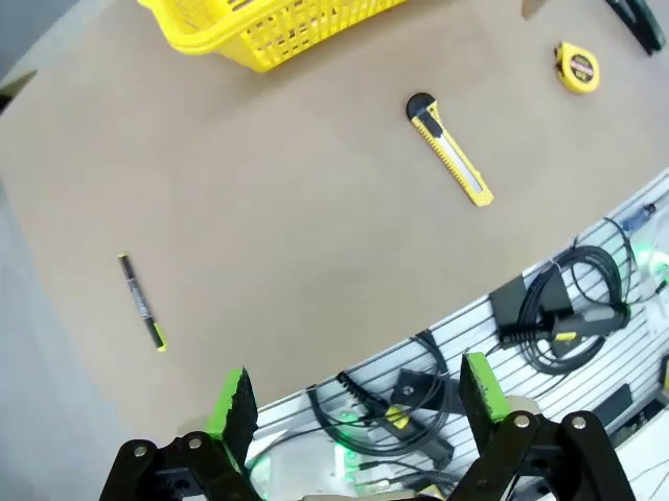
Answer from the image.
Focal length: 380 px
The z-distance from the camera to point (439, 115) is 16 in.
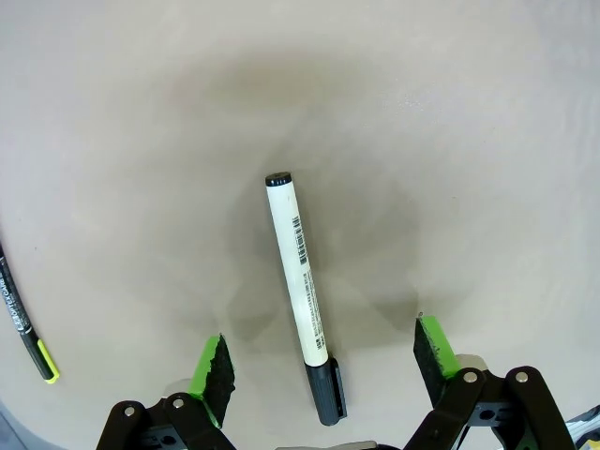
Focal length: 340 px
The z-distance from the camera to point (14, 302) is 6 in.
